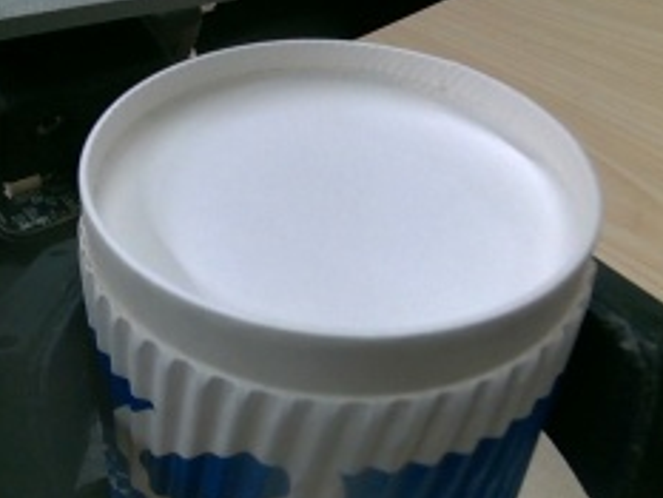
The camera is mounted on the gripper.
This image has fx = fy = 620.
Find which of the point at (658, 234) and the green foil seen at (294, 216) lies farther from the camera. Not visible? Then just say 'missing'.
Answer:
missing
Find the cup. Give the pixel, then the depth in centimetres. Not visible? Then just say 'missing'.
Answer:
(334, 223), 7.1 cm
